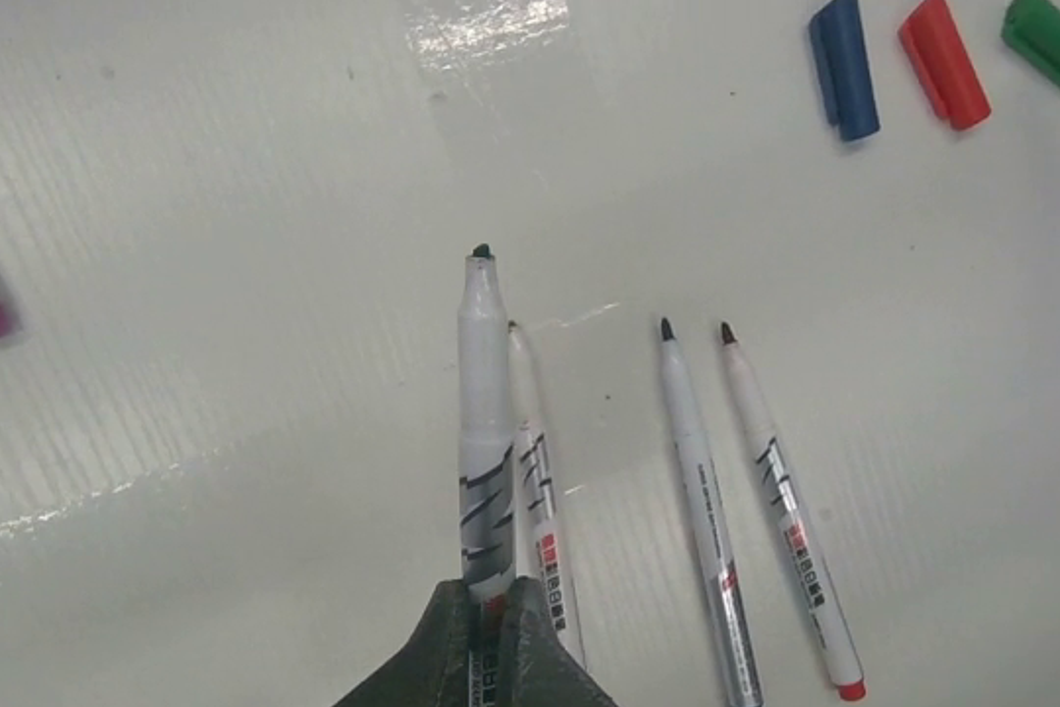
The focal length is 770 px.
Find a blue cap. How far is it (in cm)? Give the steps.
Pixel: (837, 44)
Opposite edges: (817, 71), (865, 63)
Size in the image = √((865 - 817)² + (71 - 63)²) = 49 px
Actual size ≈ 1.4 cm
Depth = focal length × actual size / size in the image = 770 × 1.4 / 49 = 22.0 cm
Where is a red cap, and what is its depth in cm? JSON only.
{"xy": [929, 34], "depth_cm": 23.3}
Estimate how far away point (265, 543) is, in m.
0.216
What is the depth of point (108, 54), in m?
0.192
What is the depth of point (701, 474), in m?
0.235
